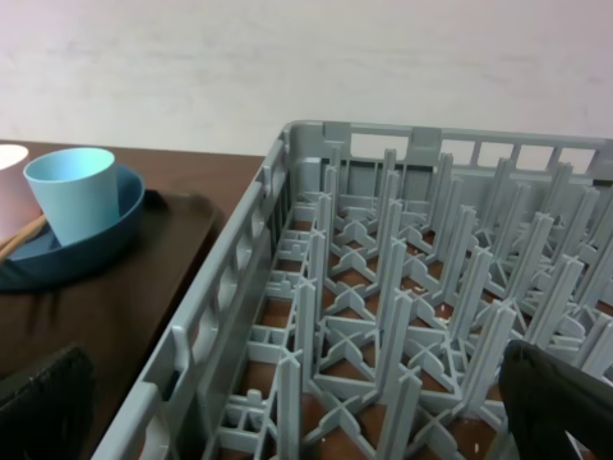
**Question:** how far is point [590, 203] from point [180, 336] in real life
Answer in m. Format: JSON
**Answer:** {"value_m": 0.360}

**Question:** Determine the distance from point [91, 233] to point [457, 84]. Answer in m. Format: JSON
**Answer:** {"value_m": 0.465}

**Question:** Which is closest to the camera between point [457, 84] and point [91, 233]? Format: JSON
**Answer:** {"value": "point [91, 233]"}

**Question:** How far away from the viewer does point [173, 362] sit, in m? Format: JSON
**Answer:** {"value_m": 0.186}

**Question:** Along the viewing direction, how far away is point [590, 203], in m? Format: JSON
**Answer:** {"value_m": 0.368}

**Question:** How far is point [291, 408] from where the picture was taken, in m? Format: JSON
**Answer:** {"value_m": 0.198}

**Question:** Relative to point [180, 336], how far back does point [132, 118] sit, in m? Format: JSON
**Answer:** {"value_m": 0.418}

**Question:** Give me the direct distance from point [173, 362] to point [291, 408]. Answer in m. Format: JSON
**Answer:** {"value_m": 0.060}

